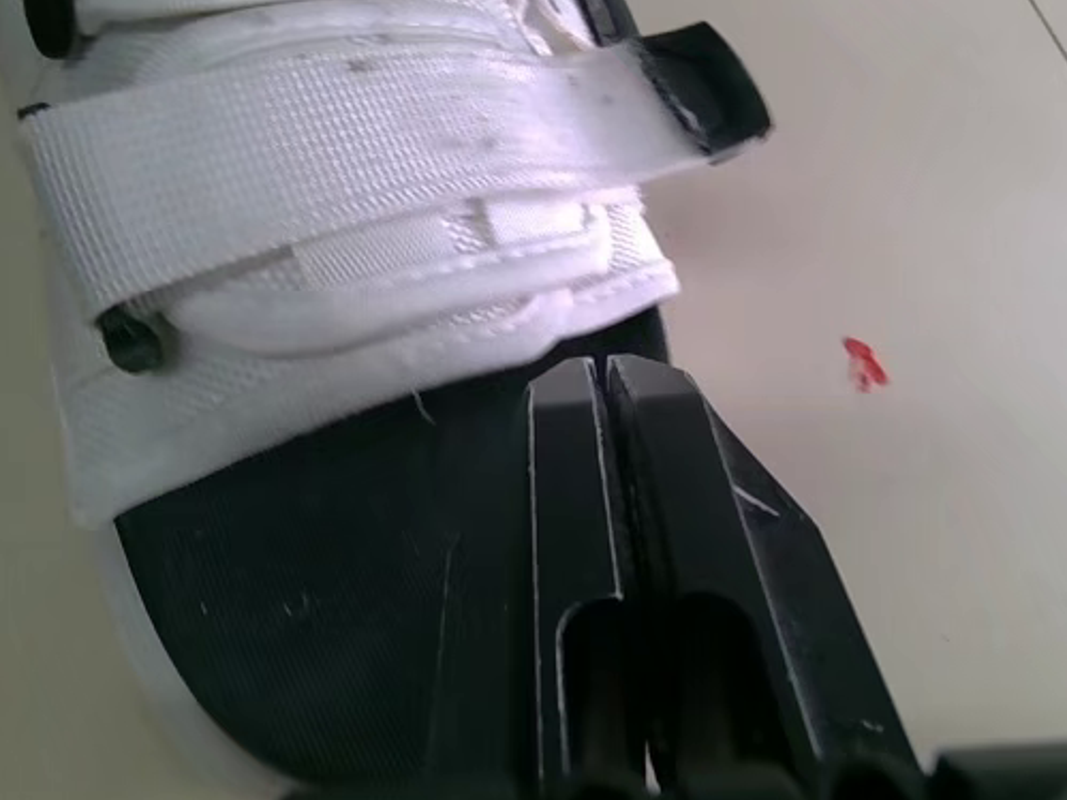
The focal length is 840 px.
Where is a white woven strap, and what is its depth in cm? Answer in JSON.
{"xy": [189, 176], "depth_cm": 9.8}
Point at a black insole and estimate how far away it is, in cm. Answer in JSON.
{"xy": [308, 576], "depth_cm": 10.2}
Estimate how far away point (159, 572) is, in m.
0.104
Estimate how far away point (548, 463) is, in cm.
7.1
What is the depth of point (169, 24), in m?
0.113
